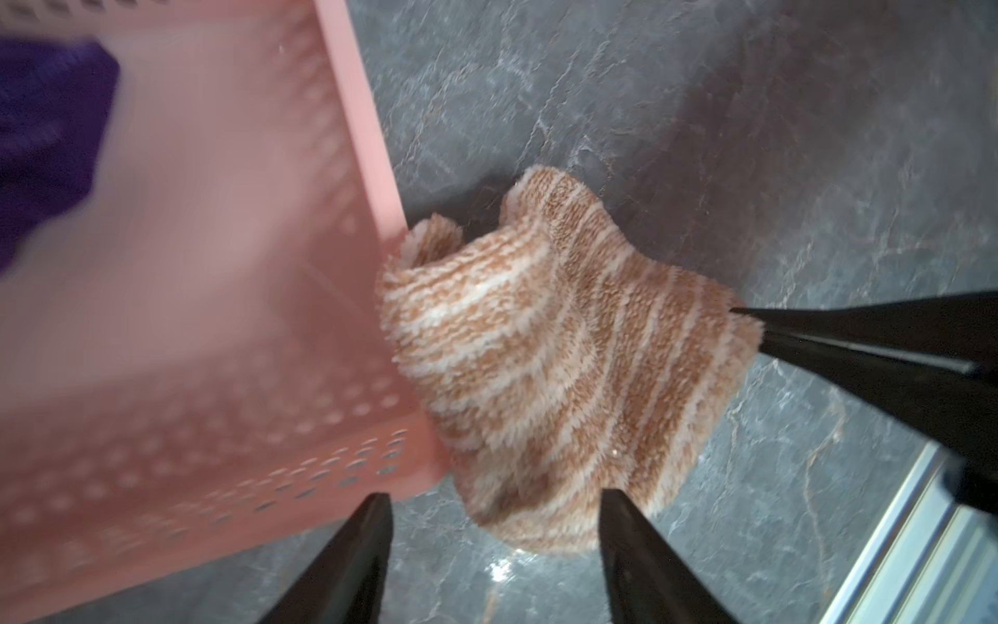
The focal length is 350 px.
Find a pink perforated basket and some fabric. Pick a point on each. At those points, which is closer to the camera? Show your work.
Pink perforated basket: pixel (209, 408), depth ≈ 18.5 cm
Fabric: pixel (577, 354), depth ≈ 14.2 cm
Compare the depths: 14.2 < 18.5
Answer: fabric
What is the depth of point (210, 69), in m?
0.20
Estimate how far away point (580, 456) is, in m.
0.13
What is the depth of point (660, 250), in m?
0.23
